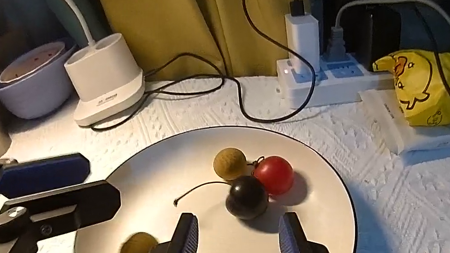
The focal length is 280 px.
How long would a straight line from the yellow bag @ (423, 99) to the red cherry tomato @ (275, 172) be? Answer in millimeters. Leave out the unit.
141
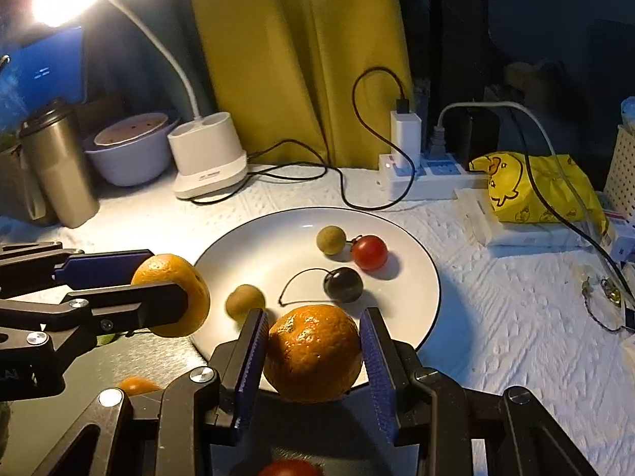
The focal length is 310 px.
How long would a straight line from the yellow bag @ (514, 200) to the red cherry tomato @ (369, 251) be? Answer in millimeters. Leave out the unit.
143
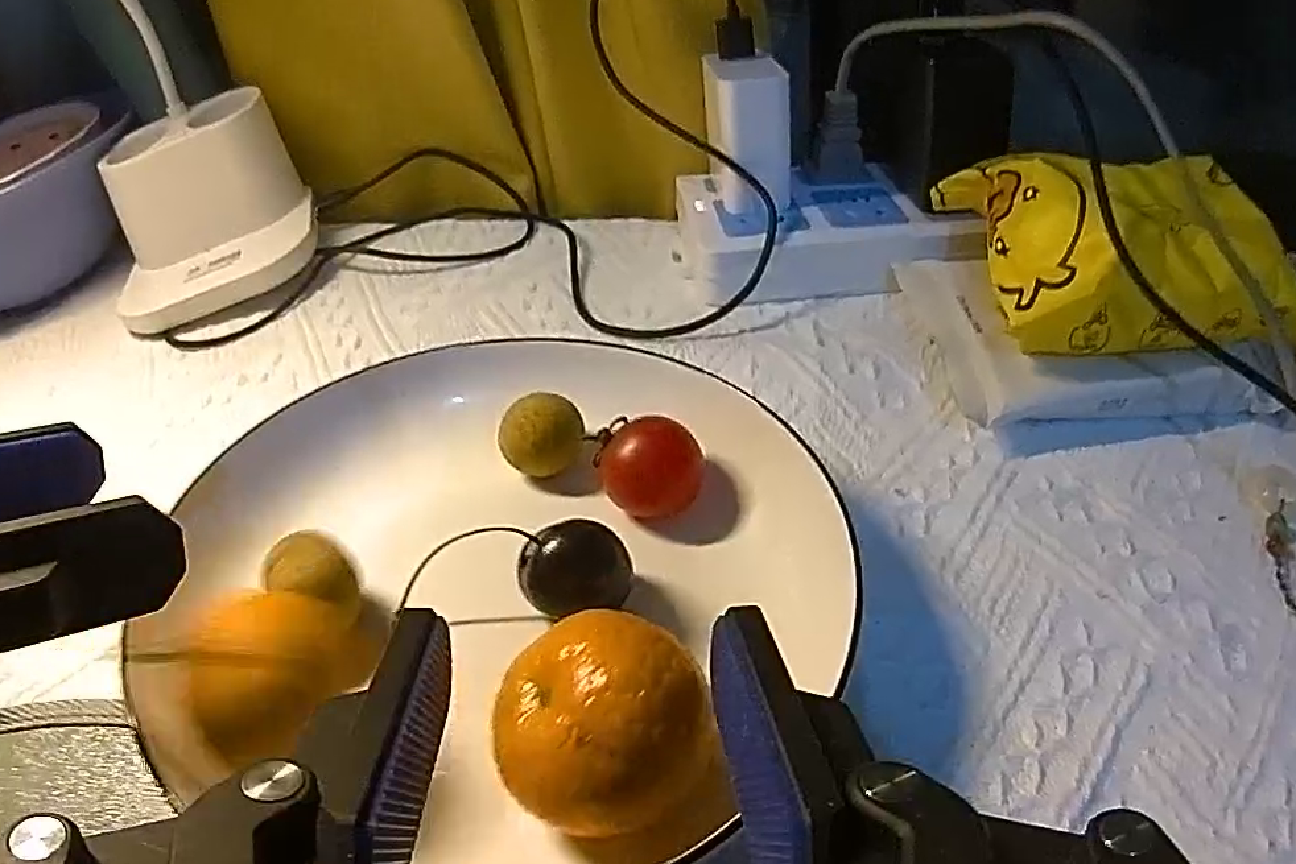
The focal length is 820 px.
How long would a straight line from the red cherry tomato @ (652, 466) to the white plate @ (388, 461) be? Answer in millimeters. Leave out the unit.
83
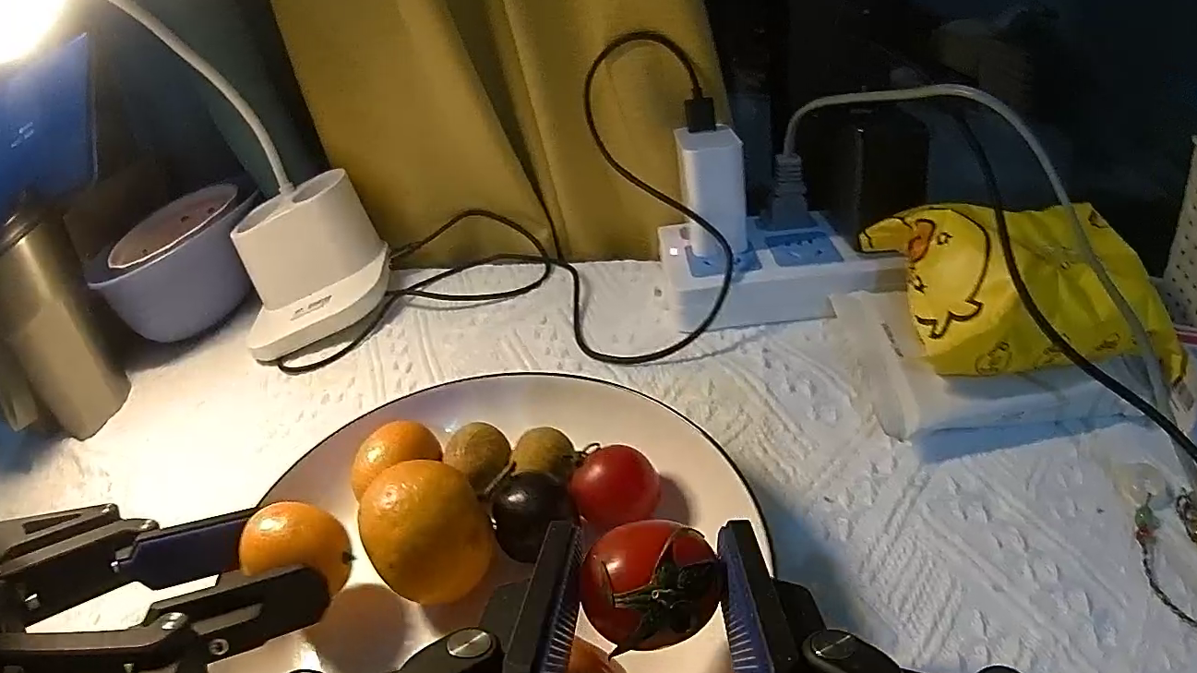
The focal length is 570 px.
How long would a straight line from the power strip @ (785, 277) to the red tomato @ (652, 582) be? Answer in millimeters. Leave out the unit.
189
